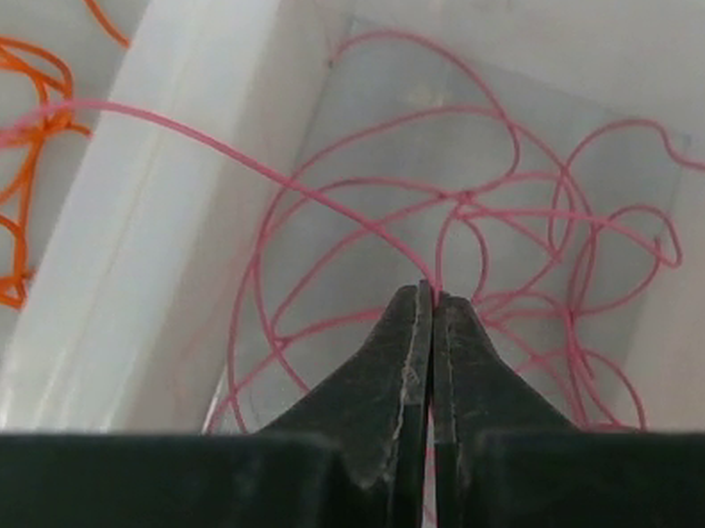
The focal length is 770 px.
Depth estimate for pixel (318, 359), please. 20.0 cm
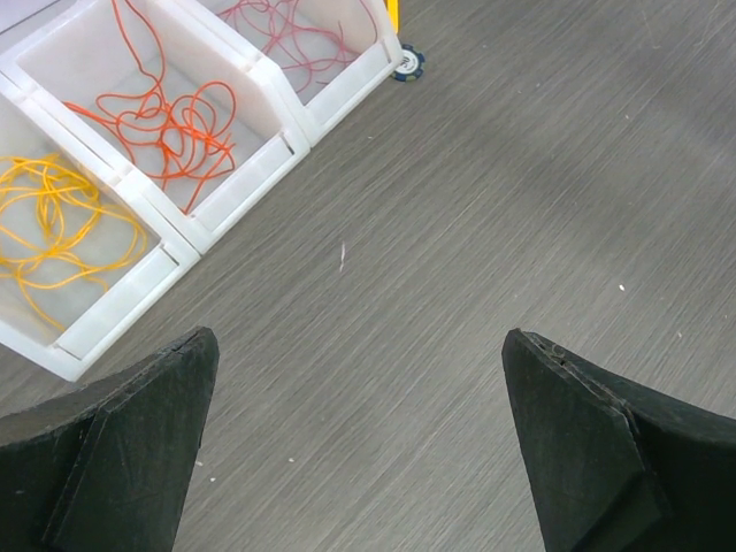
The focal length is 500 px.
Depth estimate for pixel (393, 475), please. 36.4 cm
